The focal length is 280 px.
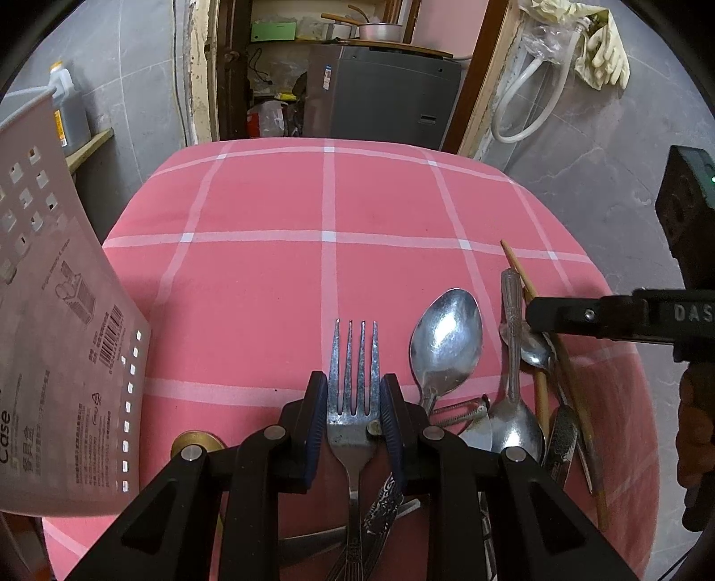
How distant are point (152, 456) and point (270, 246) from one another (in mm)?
139

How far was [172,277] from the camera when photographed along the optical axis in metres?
0.14

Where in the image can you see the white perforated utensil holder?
[54,340]

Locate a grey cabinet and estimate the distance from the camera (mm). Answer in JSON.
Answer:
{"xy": [384, 98], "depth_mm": 763}

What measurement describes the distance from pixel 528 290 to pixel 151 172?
2.480 ft

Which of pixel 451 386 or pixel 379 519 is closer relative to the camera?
pixel 379 519

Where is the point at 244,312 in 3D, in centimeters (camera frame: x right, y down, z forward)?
(-5.9, 0.0, 14.0)

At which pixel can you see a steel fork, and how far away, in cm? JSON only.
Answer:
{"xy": [353, 433], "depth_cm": 11.4}

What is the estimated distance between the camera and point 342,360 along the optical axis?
13.5cm

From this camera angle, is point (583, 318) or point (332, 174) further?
point (332, 174)

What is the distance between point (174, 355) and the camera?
0.12 metres

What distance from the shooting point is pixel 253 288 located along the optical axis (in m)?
0.15

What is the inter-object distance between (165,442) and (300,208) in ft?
0.55

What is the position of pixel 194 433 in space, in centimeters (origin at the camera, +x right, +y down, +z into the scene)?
(-7.1, 5.4, 9.9)

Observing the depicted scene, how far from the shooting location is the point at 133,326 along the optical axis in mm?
107

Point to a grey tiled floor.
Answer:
(603,170)

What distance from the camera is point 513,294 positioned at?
0.537 ft

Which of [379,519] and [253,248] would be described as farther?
[253,248]

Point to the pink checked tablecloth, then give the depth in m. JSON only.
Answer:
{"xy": [322, 215], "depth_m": 0.185}

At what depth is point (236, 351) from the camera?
0.13 m

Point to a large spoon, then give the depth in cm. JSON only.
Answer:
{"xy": [447, 340], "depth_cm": 13.2}

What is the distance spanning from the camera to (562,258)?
0.20 meters

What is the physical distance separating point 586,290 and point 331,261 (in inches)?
8.96
